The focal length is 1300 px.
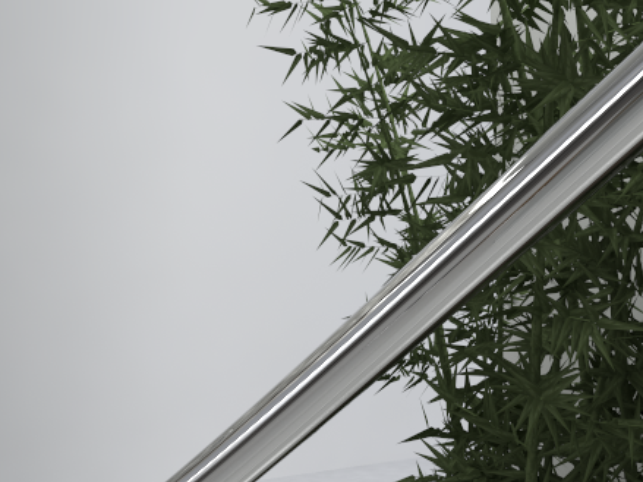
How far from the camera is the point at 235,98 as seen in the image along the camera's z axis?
25.9 feet

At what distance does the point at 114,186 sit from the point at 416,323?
6544mm

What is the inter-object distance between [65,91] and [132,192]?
2.20 ft

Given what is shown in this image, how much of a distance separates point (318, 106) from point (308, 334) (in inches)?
56.0

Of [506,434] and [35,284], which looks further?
[35,284]

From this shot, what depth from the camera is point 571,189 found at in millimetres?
968

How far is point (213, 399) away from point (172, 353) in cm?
38

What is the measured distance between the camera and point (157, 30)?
25.1ft

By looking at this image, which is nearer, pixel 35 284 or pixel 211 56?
pixel 35 284

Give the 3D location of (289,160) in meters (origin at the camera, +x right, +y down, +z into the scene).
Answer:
(-0.19, -0.49, 8.05)

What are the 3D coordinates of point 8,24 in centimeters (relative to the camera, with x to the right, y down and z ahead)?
(-168, -117, 724)

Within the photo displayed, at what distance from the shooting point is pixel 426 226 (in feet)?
12.4

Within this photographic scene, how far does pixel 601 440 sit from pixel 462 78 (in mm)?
1098

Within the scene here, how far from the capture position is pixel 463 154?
2380 mm

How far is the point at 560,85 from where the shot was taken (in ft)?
7.38

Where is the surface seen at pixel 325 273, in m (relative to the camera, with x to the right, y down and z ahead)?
(0.03, 0.20, 8.18)

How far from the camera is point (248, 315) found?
7916 millimetres

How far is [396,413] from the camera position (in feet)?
27.6

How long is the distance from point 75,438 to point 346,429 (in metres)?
1.76

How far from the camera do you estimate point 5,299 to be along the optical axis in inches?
284

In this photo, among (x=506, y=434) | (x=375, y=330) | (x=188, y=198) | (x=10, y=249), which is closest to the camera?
(x=375, y=330)

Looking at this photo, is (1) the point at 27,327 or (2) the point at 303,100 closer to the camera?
(1) the point at 27,327

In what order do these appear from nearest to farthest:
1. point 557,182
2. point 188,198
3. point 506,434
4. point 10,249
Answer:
point 557,182, point 506,434, point 10,249, point 188,198
